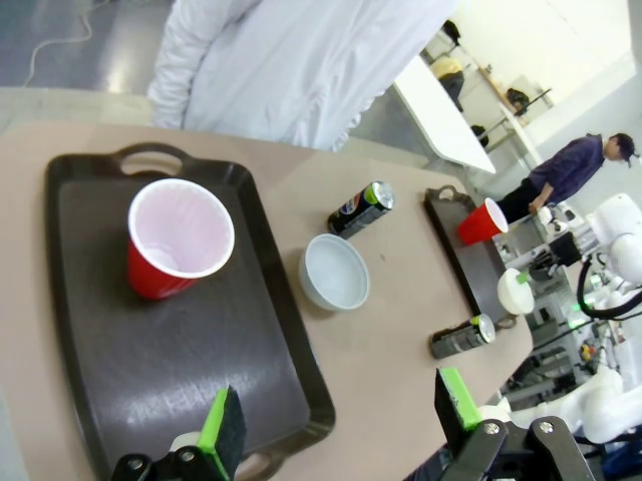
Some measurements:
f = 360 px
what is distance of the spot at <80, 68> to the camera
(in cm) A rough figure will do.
139 centimetres or so.

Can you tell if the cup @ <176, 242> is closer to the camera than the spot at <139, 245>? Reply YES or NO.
NO.

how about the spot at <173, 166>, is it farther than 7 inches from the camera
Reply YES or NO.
YES.

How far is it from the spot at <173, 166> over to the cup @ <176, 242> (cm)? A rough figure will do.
Straight line: 13 centimetres.

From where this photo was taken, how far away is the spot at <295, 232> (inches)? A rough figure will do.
Roughly 22 inches.

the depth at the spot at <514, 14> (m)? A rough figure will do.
Its depth is about 3.32 metres.

